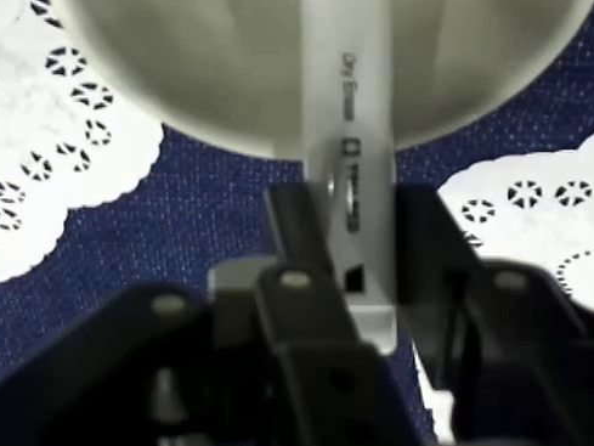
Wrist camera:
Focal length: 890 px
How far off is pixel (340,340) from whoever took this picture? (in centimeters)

11.1 cm.

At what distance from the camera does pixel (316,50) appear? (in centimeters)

15.7 cm.

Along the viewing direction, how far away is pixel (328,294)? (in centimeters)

12.7 cm.

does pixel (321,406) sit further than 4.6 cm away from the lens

Yes.

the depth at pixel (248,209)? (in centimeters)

32.4 cm.

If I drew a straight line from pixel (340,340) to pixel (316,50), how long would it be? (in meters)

0.064 m.

